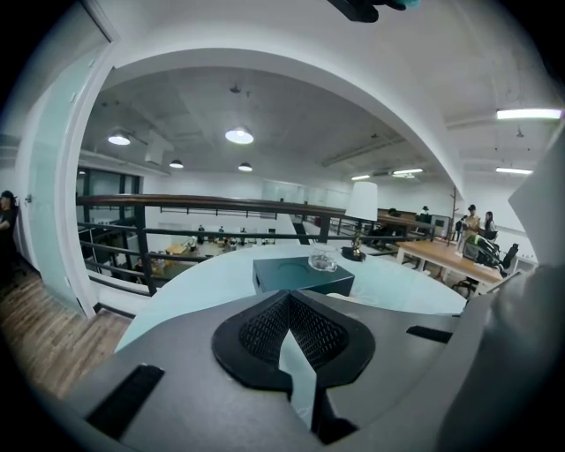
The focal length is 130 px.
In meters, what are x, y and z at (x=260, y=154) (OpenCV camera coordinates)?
(-1.009, -2.857, 4.993)

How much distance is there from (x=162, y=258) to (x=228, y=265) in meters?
0.692

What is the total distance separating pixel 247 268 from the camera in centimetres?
43.1

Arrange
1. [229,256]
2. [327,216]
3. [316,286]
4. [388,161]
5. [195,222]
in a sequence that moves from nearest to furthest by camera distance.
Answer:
[316,286], [229,256], [327,216], [388,161], [195,222]

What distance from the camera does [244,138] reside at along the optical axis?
6.775 feet

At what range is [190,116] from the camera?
255.1 centimetres

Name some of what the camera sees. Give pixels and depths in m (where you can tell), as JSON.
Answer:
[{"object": "white-shaded lamp", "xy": [361, 207], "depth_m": 0.557}, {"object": "tray", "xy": [300, 277], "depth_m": 0.290}, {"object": "glass", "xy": [322, 258]}]

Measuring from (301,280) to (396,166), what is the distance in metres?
6.603

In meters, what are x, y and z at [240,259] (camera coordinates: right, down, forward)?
(-0.171, 0.130, 0.483)

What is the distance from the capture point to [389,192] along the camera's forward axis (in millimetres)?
5055

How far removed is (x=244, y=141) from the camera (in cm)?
216.9

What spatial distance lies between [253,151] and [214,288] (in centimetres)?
559.2

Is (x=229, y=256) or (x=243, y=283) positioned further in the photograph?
(x=229, y=256)

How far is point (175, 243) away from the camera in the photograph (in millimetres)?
5139

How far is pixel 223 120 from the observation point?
2.938m

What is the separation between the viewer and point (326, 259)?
0.321 metres

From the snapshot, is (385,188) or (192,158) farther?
(385,188)

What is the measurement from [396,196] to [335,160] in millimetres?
3100
